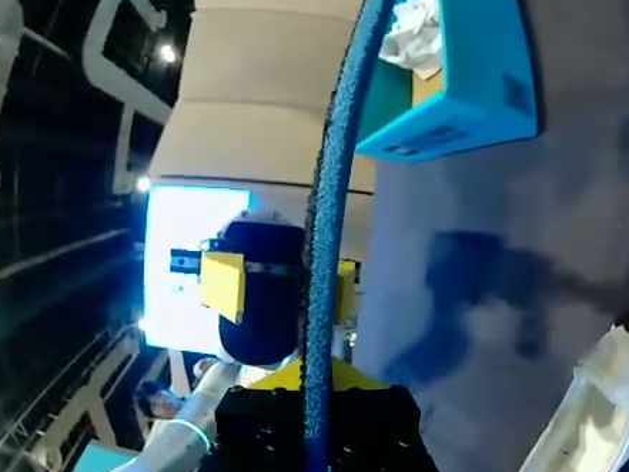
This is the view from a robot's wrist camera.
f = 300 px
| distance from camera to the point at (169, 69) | 4536 mm |
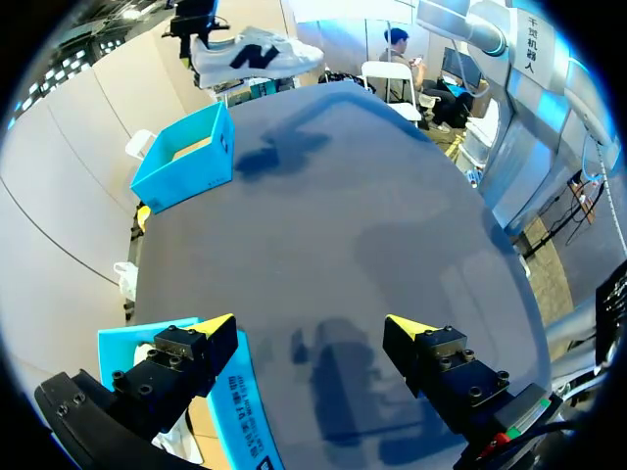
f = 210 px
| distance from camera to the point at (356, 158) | 527 mm |
